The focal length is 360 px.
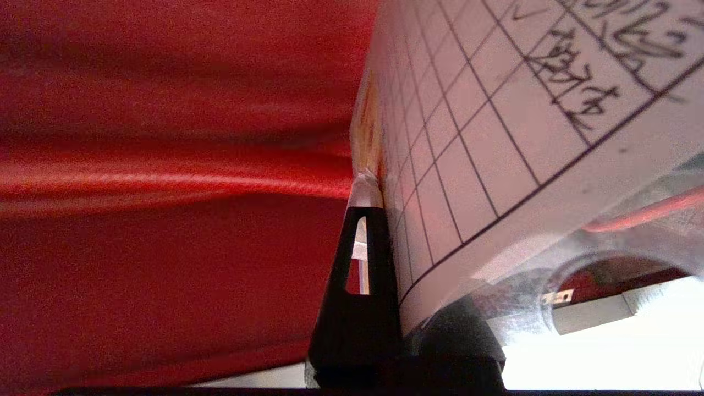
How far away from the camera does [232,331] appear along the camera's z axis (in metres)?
0.216

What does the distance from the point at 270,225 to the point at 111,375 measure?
12.3 cm

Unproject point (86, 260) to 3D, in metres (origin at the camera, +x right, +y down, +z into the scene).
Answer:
(-0.158, 0.035, 0.210)

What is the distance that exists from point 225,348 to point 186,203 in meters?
0.101

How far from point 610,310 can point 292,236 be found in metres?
0.287

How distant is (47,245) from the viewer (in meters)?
0.207

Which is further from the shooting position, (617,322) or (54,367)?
(617,322)

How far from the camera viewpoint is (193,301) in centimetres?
21.8

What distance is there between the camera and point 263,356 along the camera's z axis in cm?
21.3

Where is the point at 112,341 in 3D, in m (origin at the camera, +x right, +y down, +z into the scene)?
(-0.132, 0.077, 0.195)

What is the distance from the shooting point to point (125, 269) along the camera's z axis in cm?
21.5

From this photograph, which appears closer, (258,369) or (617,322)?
(258,369)

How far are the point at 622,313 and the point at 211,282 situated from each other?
344mm

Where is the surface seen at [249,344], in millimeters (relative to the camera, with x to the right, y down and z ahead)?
(-63, 86, 215)

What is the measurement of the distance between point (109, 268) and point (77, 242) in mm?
25

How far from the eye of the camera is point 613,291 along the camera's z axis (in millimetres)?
326

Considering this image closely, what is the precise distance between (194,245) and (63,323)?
7.7cm

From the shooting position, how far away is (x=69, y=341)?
0.188m

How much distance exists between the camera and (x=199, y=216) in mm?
246

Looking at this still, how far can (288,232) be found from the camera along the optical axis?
0.261 metres
